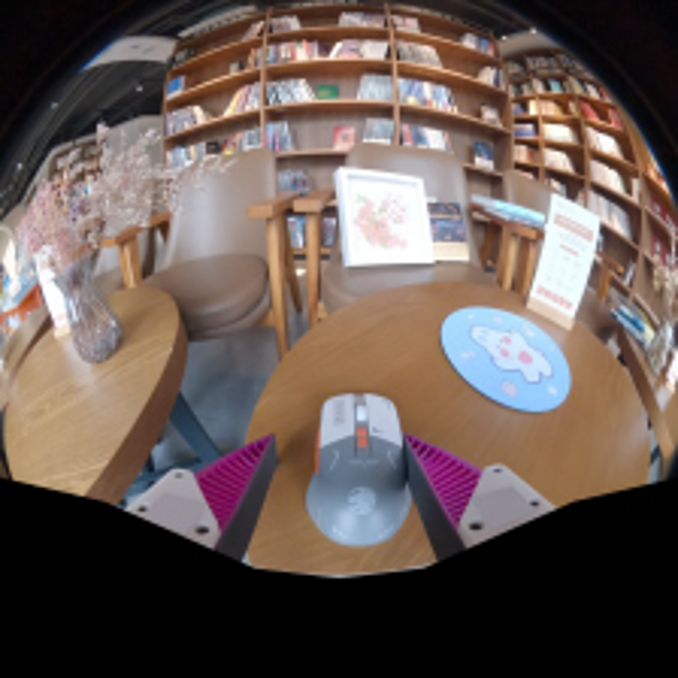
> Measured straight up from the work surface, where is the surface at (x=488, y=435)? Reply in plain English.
It's 0.0 centimetres up.
